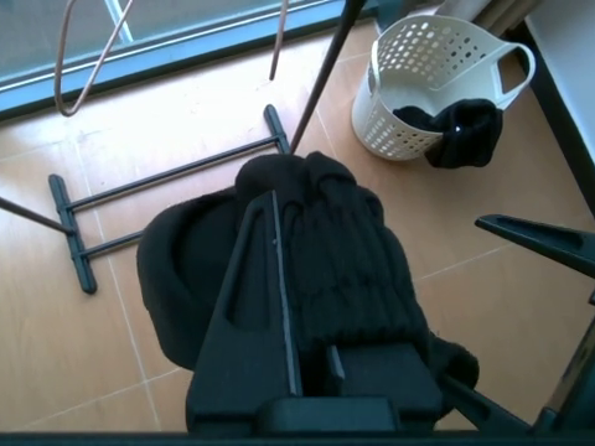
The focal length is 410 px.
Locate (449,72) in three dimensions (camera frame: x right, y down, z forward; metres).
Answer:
(0.502, -0.506, 1.401)

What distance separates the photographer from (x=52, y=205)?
3.981ft

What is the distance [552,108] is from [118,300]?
1673mm

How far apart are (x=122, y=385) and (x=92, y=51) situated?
108.9cm

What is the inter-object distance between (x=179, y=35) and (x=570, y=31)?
1.360 meters

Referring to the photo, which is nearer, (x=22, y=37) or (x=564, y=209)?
(x=22, y=37)

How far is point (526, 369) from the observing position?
1379 millimetres

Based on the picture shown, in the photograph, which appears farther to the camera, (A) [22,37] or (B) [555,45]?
(B) [555,45]

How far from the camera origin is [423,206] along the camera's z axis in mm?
1427

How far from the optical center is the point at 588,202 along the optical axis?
1.537 metres

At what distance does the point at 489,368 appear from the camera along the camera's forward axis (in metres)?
1.359

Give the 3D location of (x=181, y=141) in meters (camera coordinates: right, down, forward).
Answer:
(-0.394, -0.276, 1.327)

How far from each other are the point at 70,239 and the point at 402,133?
104.7cm

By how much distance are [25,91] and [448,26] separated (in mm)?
1351

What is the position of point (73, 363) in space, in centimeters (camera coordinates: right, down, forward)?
(-67.3, 42.3, 114.7)

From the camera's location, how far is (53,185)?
3.954 ft

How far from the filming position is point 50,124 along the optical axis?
49.69 inches

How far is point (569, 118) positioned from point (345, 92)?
803 millimetres

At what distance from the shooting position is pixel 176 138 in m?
1.326

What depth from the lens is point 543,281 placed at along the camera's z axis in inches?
56.94
